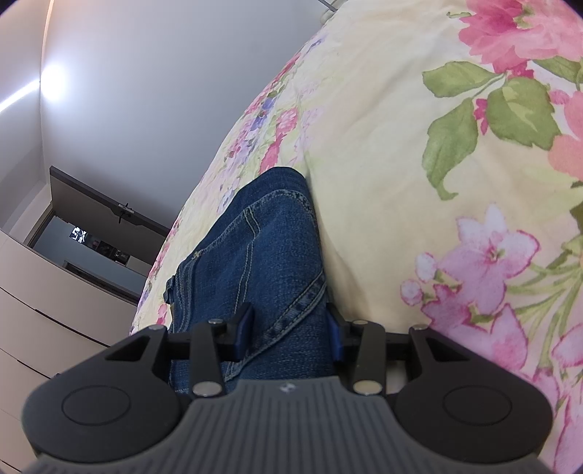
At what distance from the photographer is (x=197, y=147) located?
2.095m

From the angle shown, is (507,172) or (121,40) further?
(121,40)

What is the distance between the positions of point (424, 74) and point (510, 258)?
0.470 ft

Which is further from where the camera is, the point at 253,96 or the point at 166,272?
the point at 253,96

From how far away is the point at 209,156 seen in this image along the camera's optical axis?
7.086 ft

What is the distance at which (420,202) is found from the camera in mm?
112

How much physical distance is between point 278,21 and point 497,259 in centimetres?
194.2

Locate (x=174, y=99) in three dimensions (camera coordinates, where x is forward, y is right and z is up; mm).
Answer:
(1767, -883, 1122)

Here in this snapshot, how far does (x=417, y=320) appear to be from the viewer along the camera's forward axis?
9.3 cm

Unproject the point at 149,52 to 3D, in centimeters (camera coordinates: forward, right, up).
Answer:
(145.8, -103.0, 142.5)

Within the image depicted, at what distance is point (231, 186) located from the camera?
469 millimetres

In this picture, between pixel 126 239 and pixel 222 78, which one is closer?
pixel 222 78

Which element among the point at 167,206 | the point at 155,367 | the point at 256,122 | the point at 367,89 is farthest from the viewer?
the point at 167,206

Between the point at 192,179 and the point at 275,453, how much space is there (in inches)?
100.28

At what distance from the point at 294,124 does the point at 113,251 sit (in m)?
5.323

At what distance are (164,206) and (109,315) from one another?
4.150ft

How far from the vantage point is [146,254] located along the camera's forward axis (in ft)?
9.194

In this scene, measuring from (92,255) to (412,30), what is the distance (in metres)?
5.178

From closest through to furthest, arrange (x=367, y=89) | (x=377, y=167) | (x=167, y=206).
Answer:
(x=377, y=167) < (x=367, y=89) < (x=167, y=206)

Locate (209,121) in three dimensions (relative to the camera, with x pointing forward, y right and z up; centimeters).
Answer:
(192.0, -61.7, 96.1)

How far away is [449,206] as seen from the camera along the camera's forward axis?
99 mm

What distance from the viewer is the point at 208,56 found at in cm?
152.9

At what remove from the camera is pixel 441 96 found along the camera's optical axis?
12.4cm
